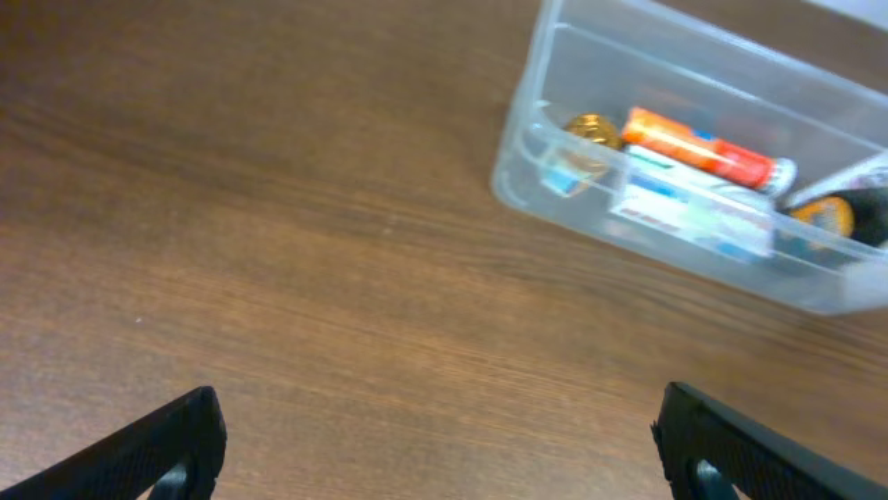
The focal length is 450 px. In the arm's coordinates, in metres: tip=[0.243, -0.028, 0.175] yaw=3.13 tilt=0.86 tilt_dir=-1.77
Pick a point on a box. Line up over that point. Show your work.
Box: at (625, 53)
Where the gripper would land: (377, 425)
Offset right in the picture: about 0.155 m
Offset up in the picture: about 0.250 m
Picture right, in the arm's axes = (cos(yaw), sin(yaw)) = (cos(3.13), sin(3.13)) = (-1.000, 0.012)
Picture up, in the arm's axes = (-sin(yaw), cos(yaw)) = (-0.012, -1.000)
Move = offset right * picture right + offset up * picture up = 0.155 * (-1.000, 0.012) + 0.250 * (-0.012, -1.000) = (-0.158, -0.248) m
Goal = tip + move = (0.243, -0.028) + (-0.158, -0.248) = (0.085, -0.276) m
Distance to move = sqrt((-0.158)^2 + (-0.248)^2) = 0.294 m
Already lined up (within 0.02 m)? 0.294 >= 0.02, so no
